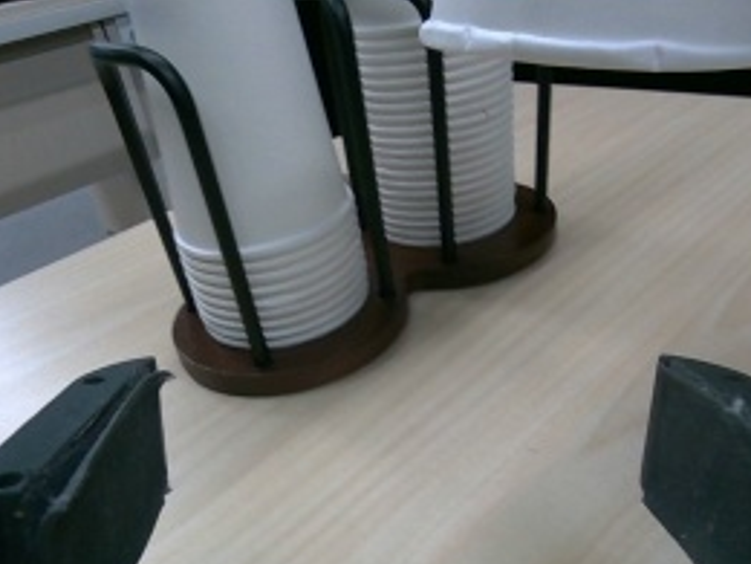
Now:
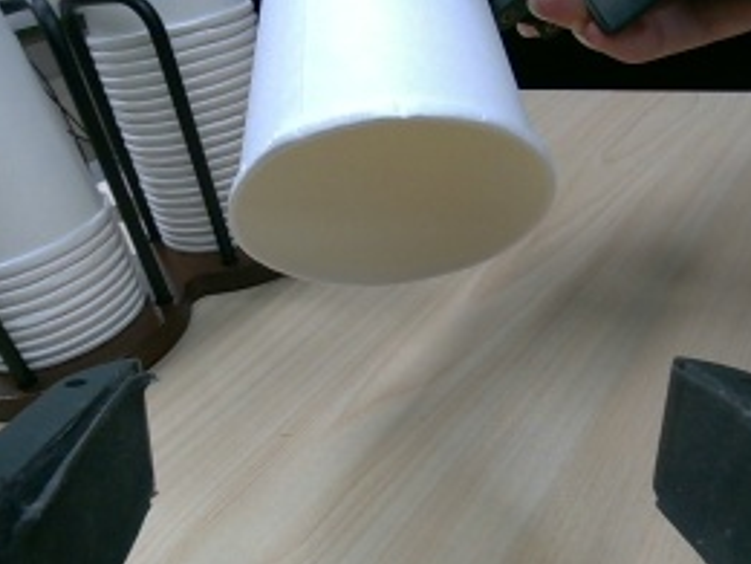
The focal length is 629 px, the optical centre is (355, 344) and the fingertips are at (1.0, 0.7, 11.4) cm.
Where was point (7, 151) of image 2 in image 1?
[284, 140]
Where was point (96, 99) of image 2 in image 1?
[350, 90]
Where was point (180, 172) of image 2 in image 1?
[413, 165]
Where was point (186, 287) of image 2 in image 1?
[406, 282]
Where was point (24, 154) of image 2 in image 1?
[297, 144]
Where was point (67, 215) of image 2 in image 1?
[319, 207]
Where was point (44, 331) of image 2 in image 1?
[286, 313]
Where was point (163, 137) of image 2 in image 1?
[405, 129]
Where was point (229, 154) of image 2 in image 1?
[467, 152]
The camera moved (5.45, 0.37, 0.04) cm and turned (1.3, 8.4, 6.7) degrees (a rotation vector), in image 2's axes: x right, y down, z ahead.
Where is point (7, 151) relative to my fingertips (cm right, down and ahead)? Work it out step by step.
In image 1: (284, 140)
Lens distortion: small
Without the rotation = (284, 140) rotated by (-1.3, -8.4, -6.7) degrees = (166, 165)
Disparity in x = 166 - 7 = 159 px
Pixels from centre = 166 - 355 = -189 px
Depth = (focal length · move right - pixels from centre · move ahead) / disparity = (629 · 5.45 - (-189) · 0.04) / 159 = (3428.05 - (-7.56)) / 159 = 3435.61 / 159 = 21.6 cm
Right of the camera ≈ -12.1 cm
Down from the camera ≈ -6.7 cm
From the fingertips = (right, down, depth) - fingertips = (-12.1, -6.7, 21.6) - (1.0, 0.7, 11.4) = (-13.1, -7.4, 10.2) cm
Would closing now pinch that exact spot? no
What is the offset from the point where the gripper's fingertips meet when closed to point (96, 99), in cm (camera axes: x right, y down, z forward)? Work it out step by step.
In image 1: (350, 90)
Lens distortion: small
Without the rotation = (350, 90) rotated by (-1.3, -8.4, -6.7) degrees = (228, 110)
Disparity in x = 228 - 96 = 132 px
Pixels from centre = 228 - 355 = -127 px
Depth = (focal length · move right - pixels from centre · move ahead) / disparity = (629 · 5.45 - (-127) · 0.04) / 132 = (3428.05 - (-5.08)) / 132 = 3433.13 / 132 = 26.0 cm
Right of the camera = (x - centre x) · depth / focal length = (96 - 355) · 26.0 / 629 = -10.7 cm
Down from the camera = (y - centre y) · depth / focal length = (99 - 344) · 26.0 / 629 = -10.1 cm
From the fingertips = (right, down, depth) - fingertips = (-10.7, -10.1, 26.0) - (1.0, 0.7, 11.4) = (-11.7, -10.8, 14.6) cm
Would closing now pinch that exact spot? no
